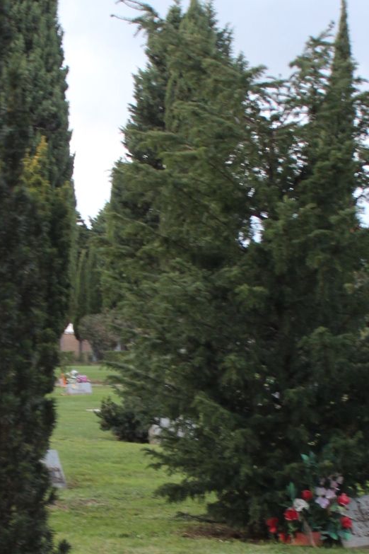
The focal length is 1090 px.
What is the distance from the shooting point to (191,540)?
10638mm

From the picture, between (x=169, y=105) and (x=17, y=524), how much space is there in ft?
55.2

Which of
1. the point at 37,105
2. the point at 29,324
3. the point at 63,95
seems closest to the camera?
the point at 29,324

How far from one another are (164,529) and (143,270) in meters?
2.75

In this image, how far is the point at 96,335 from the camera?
157 ft

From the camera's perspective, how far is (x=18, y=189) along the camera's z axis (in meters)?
3.95

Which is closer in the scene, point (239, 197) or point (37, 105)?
point (239, 197)

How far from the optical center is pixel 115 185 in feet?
79.2

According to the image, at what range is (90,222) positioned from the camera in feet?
142

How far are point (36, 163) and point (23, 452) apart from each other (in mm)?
7207

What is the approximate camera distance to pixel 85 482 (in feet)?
47.6

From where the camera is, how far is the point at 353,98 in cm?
1109

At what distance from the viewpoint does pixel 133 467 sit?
647 inches

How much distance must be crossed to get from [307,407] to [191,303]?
152cm

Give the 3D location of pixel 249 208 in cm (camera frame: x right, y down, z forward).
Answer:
(65, -67, 1116)

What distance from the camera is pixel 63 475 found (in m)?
14.6

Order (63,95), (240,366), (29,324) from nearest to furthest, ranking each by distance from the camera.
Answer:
(29,324) → (240,366) → (63,95)

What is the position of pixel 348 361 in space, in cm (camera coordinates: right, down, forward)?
(160, 83, 1070)

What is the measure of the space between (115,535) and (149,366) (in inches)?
71.4

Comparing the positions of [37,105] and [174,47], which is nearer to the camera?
[174,47]

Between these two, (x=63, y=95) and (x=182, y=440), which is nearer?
(x=182, y=440)

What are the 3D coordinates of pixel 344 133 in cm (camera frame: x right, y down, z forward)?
(157, -139, 1115)

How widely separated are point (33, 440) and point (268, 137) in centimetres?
764
